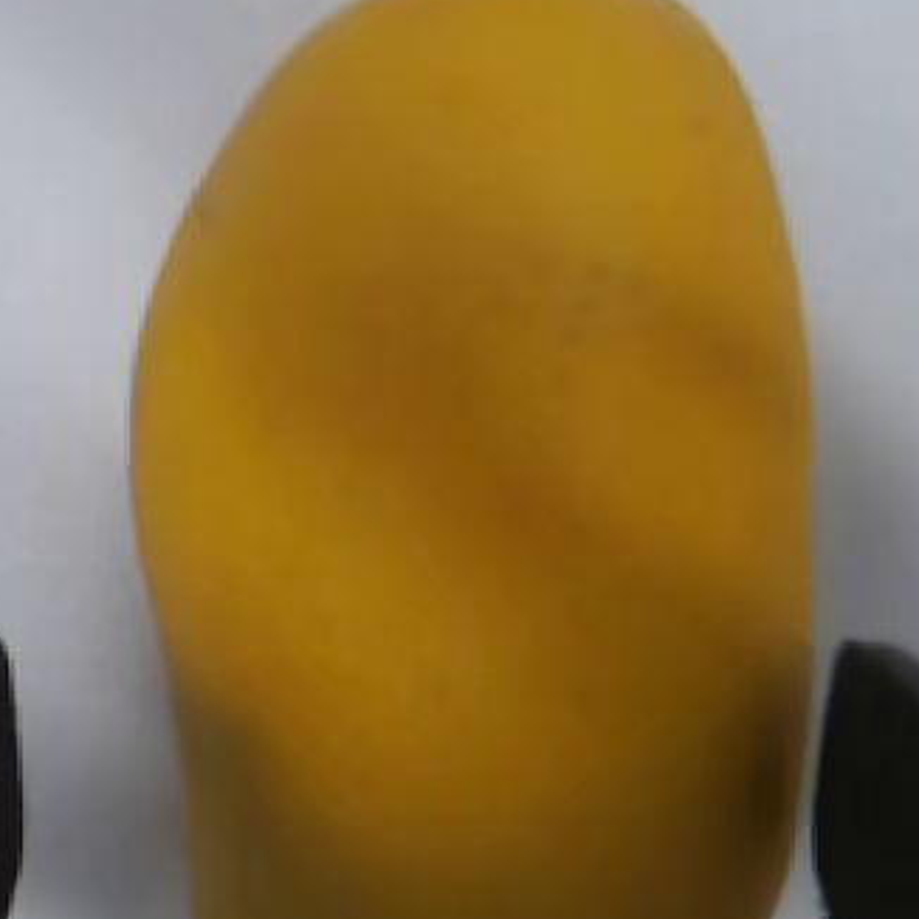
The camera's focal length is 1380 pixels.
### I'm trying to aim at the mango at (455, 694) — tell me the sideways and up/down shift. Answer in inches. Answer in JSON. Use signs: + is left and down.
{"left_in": -0.1, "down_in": -0.3}

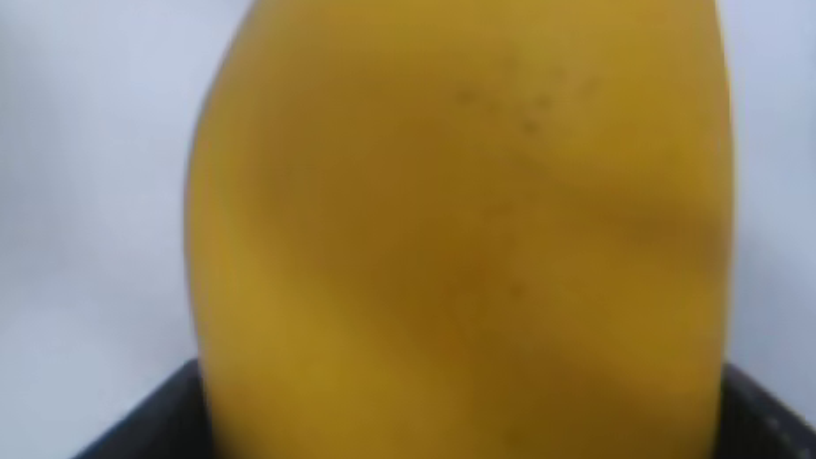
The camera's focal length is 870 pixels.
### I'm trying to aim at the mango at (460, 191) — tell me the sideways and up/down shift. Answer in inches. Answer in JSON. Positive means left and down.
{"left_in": 0.0, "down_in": -1.6}

